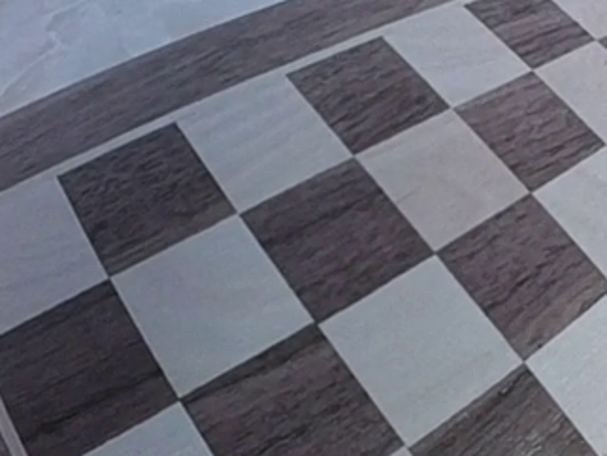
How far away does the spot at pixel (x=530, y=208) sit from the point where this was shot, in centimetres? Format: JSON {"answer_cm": 14.9}
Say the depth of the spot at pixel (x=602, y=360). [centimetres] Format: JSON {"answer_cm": 12.9}
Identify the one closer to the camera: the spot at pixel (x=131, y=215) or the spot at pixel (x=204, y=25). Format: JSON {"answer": "spot at pixel (x=131, y=215)"}
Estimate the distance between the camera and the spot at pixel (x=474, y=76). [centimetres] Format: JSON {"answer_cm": 17.0}
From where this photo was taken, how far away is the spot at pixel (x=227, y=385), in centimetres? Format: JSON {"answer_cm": 12.3}
